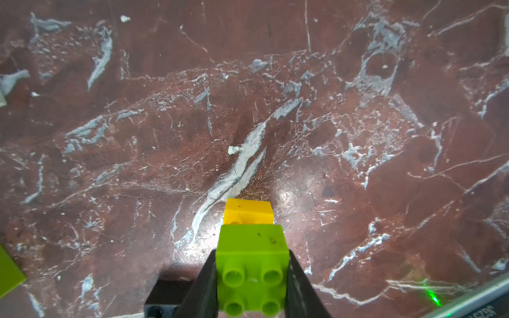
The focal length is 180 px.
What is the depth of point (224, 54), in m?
0.116
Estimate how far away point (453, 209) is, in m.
0.138
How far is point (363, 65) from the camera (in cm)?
11.9
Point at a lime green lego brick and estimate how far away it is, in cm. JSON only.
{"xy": [251, 252], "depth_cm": 7.4}
